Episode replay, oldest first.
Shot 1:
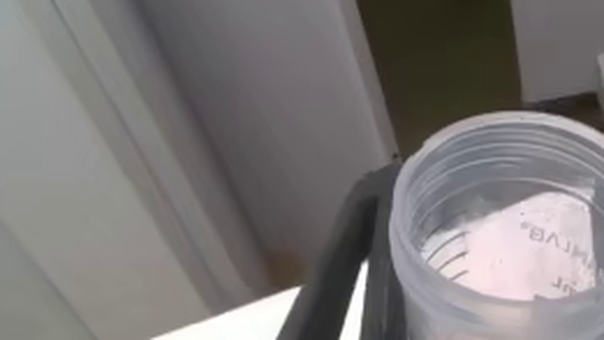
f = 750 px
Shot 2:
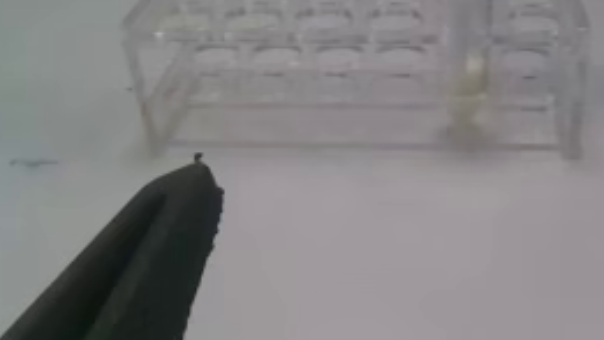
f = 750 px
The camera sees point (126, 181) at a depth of 41.9 centimeters.
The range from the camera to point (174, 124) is 45.1 centimeters.
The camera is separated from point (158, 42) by 41.4 centimeters.
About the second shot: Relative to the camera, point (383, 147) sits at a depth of 41.7 centimeters.
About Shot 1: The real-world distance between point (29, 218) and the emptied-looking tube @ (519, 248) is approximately 110.0 centimeters.
